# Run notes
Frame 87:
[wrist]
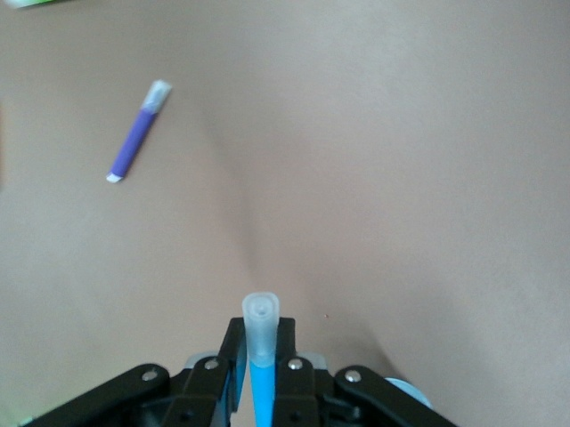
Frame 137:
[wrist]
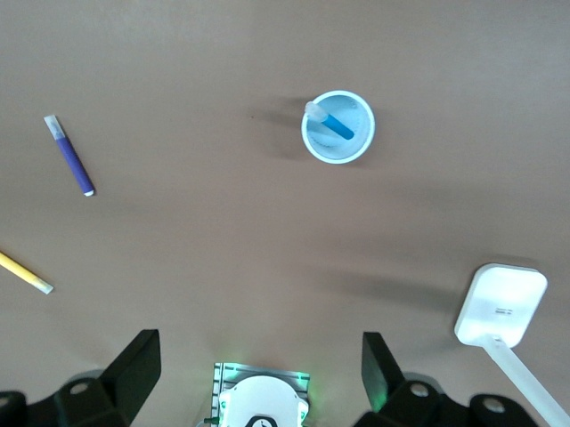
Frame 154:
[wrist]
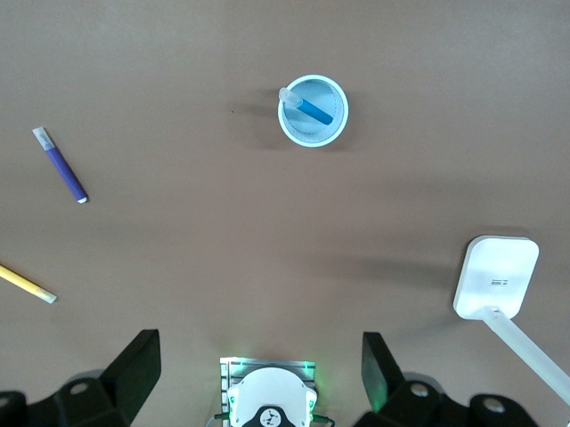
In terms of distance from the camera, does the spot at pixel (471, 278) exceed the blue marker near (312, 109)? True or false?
True.

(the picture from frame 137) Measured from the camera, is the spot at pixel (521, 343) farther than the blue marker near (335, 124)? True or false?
True.

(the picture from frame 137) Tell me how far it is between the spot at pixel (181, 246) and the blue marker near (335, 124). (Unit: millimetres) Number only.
339

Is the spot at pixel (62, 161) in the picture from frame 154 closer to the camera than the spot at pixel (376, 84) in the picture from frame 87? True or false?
False.

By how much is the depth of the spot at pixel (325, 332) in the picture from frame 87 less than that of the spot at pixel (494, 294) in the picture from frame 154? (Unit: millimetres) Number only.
260

